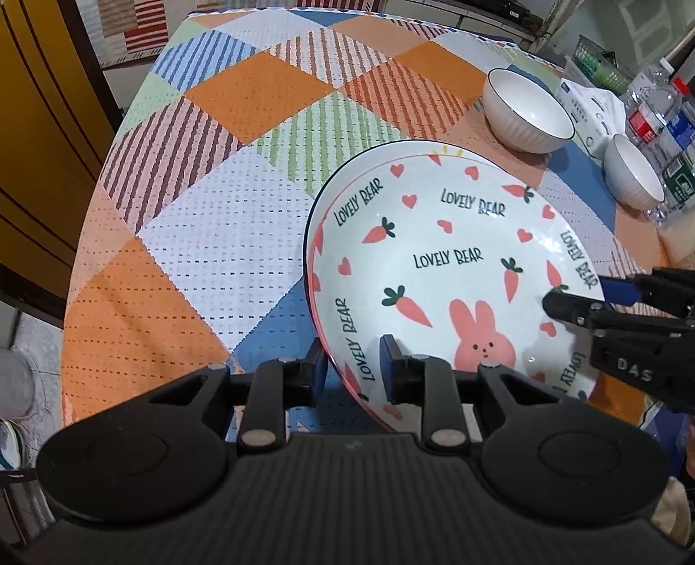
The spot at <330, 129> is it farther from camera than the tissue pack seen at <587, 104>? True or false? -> False.
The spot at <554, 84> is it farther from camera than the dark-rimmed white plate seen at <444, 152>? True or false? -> True.
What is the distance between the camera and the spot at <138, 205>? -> Close to 22.1 centimetres.
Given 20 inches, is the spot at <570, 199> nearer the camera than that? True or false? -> True.
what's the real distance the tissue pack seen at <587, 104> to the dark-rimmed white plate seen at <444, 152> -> About 36.4 centimetres, straight-line.
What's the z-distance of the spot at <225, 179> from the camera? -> Looks like 24.4 centimetres.
